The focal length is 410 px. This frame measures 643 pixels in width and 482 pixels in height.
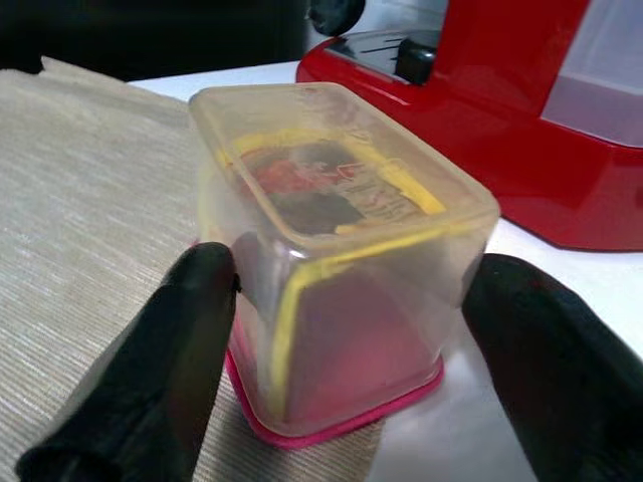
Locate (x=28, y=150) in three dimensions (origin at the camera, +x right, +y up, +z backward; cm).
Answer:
(-15.7, 4.6, -21.7)

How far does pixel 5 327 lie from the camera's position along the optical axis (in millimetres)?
125

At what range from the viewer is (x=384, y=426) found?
11.1 centimetres

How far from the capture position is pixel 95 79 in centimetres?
31.4

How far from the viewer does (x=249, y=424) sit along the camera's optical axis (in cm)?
10.6

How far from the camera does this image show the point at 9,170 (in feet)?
0.651

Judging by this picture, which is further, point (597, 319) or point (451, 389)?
point (451, 389)

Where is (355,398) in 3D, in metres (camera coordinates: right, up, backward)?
(0.009, -0.042, -0.105)

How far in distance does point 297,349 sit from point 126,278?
0.290 ft

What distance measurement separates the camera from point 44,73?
306mm

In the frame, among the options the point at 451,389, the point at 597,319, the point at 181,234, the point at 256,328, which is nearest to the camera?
the point at 597,319

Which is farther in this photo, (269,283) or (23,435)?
(23,435)

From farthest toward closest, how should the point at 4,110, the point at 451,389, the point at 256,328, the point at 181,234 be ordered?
the point at 4,110, the point at 181,234, the point at 451,389, the point at 256,328

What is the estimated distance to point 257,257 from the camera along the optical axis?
0.083m

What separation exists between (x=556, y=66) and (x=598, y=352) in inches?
5.68

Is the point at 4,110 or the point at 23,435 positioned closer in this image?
the point at 23,435

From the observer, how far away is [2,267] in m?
0.145

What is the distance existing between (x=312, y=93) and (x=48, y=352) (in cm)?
11.7

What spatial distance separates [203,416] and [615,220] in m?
0.195

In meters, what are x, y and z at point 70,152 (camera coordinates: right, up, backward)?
(-0.136, 0.045, -0.219)

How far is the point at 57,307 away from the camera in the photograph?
0.133m

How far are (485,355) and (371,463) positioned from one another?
42 millimetres

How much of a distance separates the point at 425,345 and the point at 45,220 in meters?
0.159
